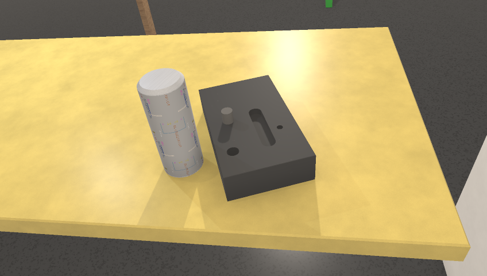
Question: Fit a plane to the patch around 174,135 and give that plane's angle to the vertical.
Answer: 0°

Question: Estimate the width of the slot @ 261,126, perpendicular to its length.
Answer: 18 millimetres

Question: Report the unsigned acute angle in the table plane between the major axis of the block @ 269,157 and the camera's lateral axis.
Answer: 76°

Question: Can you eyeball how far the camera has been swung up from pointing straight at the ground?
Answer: 50°

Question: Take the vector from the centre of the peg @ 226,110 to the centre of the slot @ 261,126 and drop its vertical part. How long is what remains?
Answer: 47 millimetres

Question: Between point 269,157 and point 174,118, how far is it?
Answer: 117 millimetres

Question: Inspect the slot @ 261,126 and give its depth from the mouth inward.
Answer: 9 millimetres

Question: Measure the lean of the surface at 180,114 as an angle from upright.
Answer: 0°

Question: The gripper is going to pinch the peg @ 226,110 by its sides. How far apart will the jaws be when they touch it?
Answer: 15 millimetres

